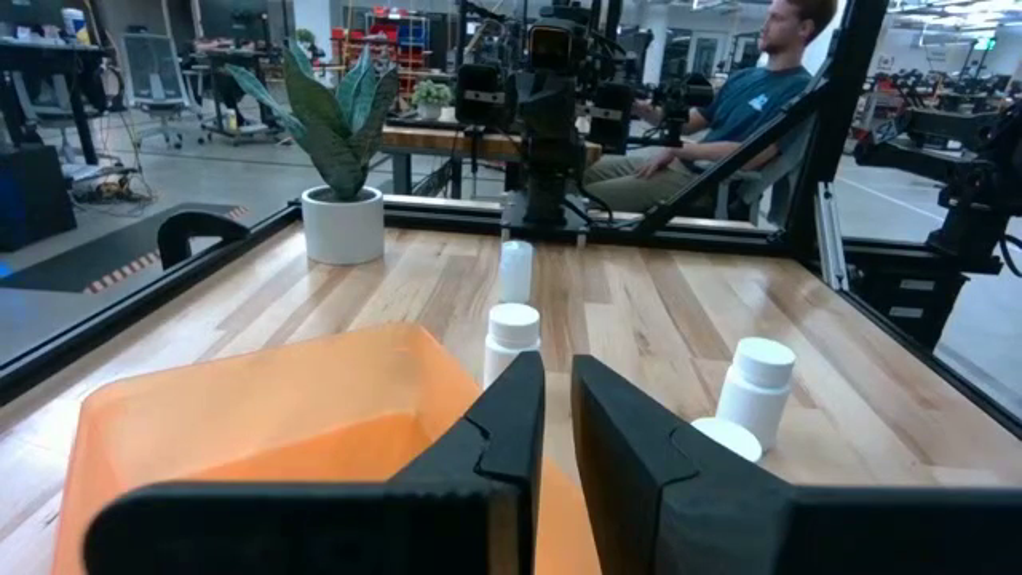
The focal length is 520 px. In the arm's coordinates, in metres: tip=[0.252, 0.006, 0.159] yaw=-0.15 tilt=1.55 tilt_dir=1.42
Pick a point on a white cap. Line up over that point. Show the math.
White cap: pixel (764, 358)
Spot straight below the gripper: below the image
Error right in the image ≈ 0.152 m
Error up in the image ≈ 0.194 m
Image right, in the arm's axes = (cos(yaw), sin(yaw)) = (cos(-0.15), sin(-0.15)) = (0.989, -0.149)
Image up, in the arm's axes = (-sin(yaw), cos(yaw)) = (0.149, 0.989)
Move = error right × image right + error up × image up = 0.152 × (0.989, -0.149) + 0.194 × (0.149, 0.989) = (0.179, 0.169) m
New position = tip + move = (0.252, 0.006) + (0.179, 0.169) = (0.431, 0.175) m
Length of the move = √(0.179² + 0.169²) = 0.246 m
Lined up before moving (within 0.02 m)? 0.246 ≥ 0.02, so no
